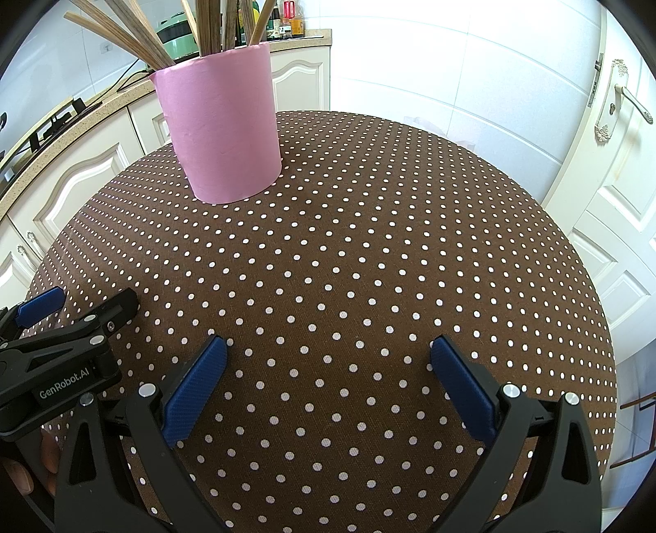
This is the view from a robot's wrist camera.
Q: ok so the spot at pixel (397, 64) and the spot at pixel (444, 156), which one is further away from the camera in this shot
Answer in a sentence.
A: The farther one is the spot at pixel (397, 64).
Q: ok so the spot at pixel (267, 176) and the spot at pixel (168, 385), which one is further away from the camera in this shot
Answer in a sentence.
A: The farther one is the spot at pixel (267, 176).
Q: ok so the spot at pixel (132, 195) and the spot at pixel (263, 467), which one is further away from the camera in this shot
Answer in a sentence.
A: The farther one is the spot at pixel (132, 195).
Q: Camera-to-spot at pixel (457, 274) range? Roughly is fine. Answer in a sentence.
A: It's about 140 mm away.
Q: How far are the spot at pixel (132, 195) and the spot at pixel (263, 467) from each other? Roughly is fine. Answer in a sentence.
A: It comes to 263 mm.
